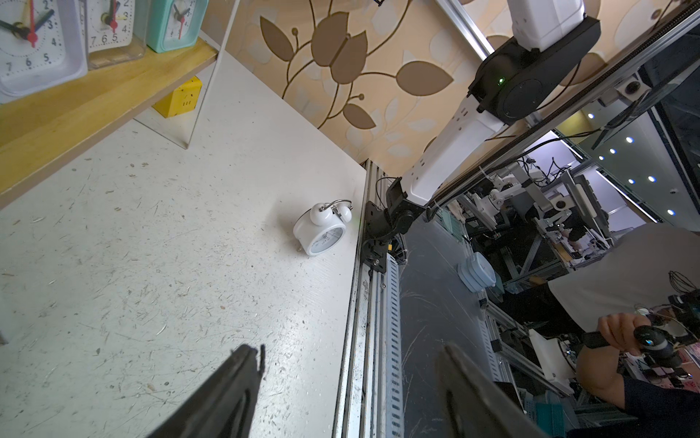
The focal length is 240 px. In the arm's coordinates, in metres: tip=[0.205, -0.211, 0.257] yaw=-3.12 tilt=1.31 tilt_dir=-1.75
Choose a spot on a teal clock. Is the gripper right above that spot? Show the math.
Teal clock: pixel (176, 15)
Going straight down, the gripper lands at: (196, 427)
Offset right in the image: about -0.167 m
Offset up in the image: about 0.258 m
Image right, in the arm's axes = (cos(yaw), sin(yaw)) = (cos(-3.12), sin(-3.12)) = (-1.000, -0.022)
Image up, in the arm's axes = (-sin(yaw), cos(yaw)) = (0.022, -1.000)
Move = offset right * image right + offset up * image up = -0.167 * (-1.000, -0.022) + 0.258 * (0.022, -1.000) = (0.173, -0.254) m
Target = tip + move = (0.205, -0.211) + (0.173, -0.254) = (0.378, -0.465) m
Length of the move = sqrt(0.173^2 + (-0.254)^2) = 0.307 m
Lined up (within 0.02 m)? 0.307 >= 0.02, so no
